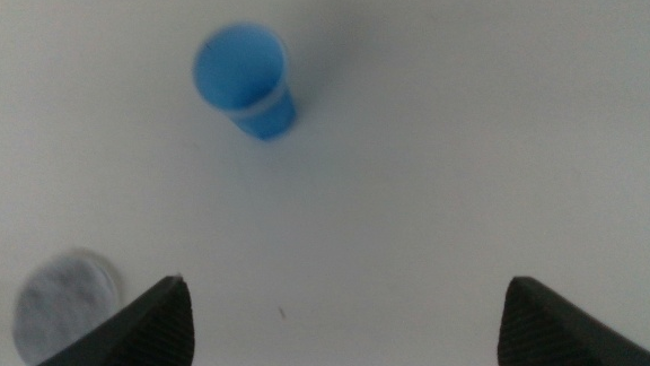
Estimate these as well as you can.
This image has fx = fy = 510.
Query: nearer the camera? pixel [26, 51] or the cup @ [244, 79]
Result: cup @ [244, 79]
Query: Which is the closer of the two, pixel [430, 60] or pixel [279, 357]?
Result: pixel [279, 357]
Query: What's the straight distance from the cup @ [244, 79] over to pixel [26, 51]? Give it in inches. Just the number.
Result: 9.2
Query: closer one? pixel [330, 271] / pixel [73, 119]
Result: pixel [330, 271]
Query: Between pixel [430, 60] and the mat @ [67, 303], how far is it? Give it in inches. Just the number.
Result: 13.8
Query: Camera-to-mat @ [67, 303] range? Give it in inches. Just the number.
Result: 15.6
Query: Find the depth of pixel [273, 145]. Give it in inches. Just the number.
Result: 16.5
